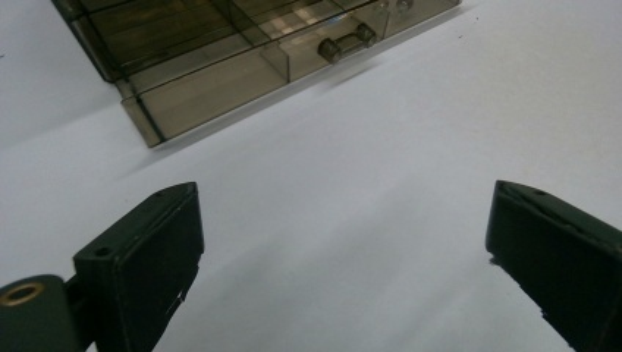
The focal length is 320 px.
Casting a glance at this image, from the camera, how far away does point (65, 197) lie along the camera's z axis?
140mm

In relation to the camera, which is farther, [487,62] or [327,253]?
[487,62]

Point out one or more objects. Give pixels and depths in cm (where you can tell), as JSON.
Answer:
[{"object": "box", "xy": [220, 59]}, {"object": "small handle", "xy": [345, 43], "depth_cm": 17.4}]

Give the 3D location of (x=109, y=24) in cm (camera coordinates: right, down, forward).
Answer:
(-10.1, -7.6, 15.8)

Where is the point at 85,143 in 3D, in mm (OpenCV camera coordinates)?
(-111, -16, 156)

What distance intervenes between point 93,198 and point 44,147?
4.4 centimetres

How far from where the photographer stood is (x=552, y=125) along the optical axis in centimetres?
17.0

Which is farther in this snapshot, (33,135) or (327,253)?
(33,135)

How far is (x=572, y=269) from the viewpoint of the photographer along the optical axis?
0.213ft

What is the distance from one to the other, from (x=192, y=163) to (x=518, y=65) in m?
0.201

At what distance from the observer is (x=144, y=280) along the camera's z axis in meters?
0.062

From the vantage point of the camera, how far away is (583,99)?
0.181 metres

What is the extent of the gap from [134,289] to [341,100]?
141mm

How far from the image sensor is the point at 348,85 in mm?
183

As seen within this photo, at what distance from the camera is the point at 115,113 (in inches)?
6.56

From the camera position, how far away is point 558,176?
15.2 cm

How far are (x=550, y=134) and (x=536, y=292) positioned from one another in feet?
0.420
